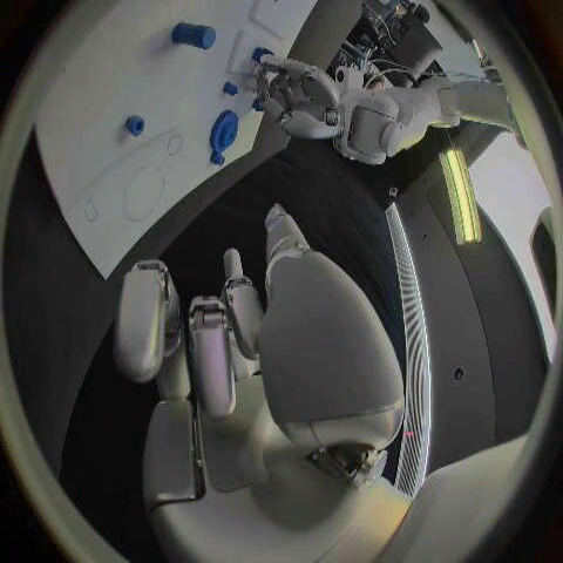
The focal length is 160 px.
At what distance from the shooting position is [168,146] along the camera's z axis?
141 millimetres

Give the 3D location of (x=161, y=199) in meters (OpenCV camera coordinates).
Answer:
(-0.172, -0.097, 0.186)

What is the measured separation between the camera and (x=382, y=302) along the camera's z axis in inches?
44.32

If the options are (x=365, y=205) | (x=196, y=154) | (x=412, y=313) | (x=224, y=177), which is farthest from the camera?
(x=365, y=205)

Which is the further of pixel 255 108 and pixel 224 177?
pixel 224 177

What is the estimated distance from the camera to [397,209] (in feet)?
6.136

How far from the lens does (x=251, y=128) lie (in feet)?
0.983

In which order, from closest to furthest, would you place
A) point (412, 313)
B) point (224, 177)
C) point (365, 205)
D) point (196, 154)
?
point (196, 154)
point (224, 177)
point (412, 313)
point (365, 205)

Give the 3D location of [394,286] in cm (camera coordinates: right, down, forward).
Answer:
(119.8, 4.5, 134.1)

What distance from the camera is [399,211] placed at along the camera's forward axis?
71.27 inches

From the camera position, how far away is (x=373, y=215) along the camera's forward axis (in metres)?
1.700

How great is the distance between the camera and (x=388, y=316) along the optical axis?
3.641ft

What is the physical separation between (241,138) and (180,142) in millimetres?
179

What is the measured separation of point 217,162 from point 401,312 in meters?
1.739

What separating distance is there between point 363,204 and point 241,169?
1.723 m

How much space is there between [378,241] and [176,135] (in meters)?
1.830

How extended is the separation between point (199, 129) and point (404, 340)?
1.724 meters

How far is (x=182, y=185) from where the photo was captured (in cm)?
21.6

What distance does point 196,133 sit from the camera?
0.561 ft

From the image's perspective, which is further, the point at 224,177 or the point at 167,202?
the point at 224,177

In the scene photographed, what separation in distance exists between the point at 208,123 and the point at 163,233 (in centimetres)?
17.8

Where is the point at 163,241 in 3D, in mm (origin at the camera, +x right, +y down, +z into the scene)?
(-222, -63, 260)

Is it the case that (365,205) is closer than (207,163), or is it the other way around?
(207,163)
